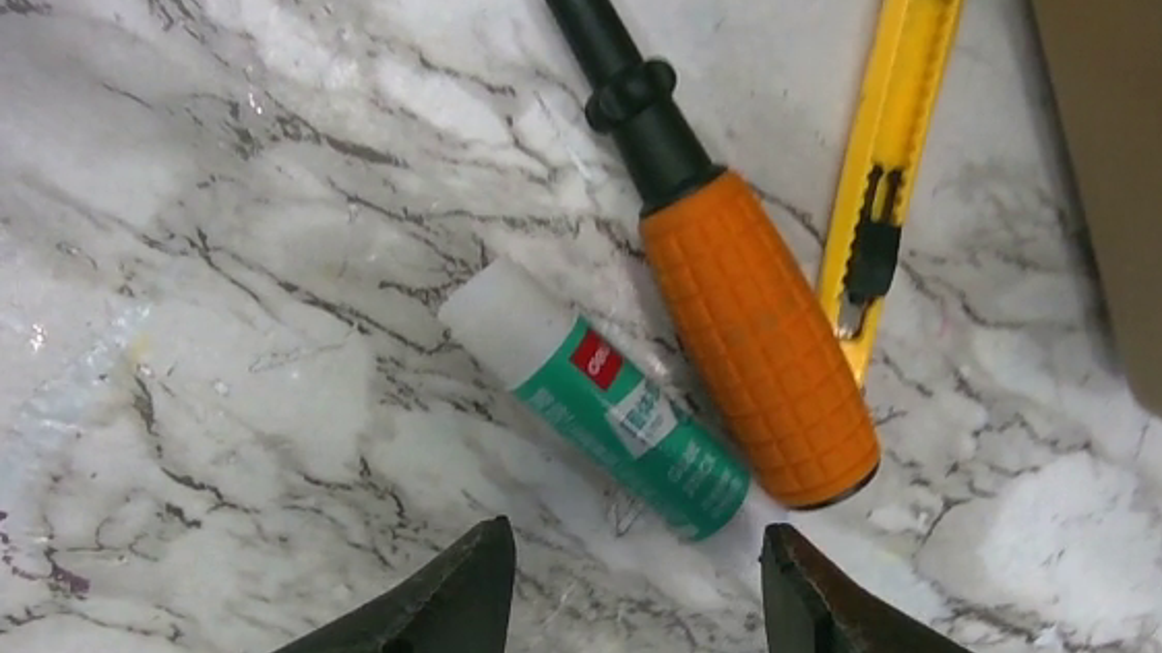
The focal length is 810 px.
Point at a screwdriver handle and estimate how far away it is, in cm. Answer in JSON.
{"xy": [755, 331], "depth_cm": 14.2}
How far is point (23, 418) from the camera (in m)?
0.137
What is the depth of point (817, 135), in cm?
16.2
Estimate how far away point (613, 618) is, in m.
0.178
